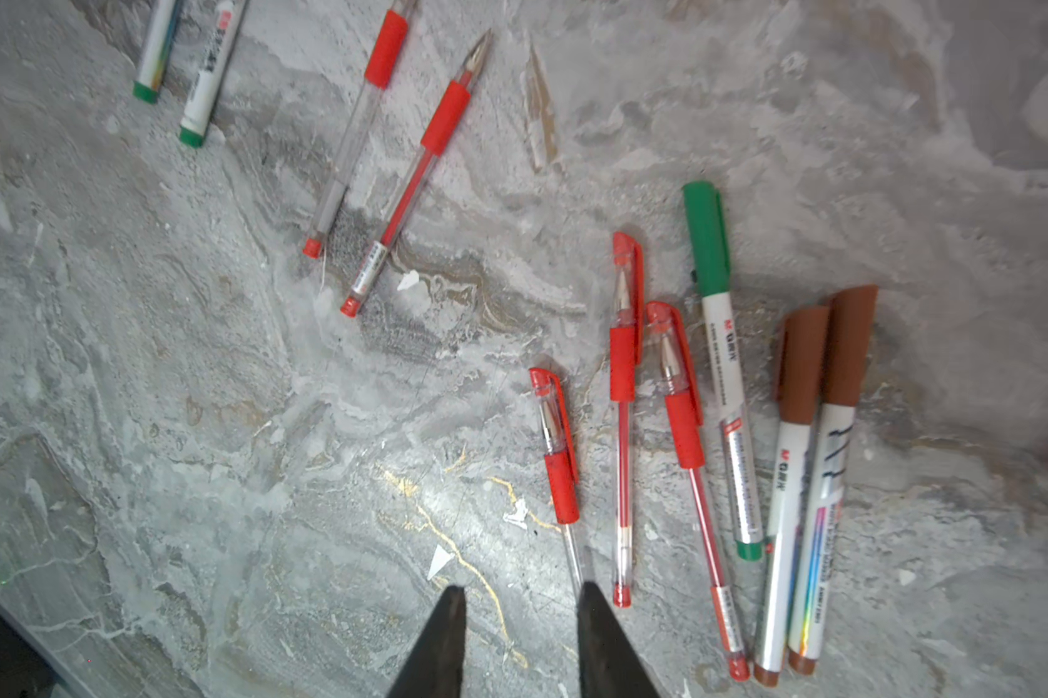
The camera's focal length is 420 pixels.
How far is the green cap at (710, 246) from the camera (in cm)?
15.5
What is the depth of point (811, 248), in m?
0.16
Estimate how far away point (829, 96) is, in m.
0.16
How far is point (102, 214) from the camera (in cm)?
25.6
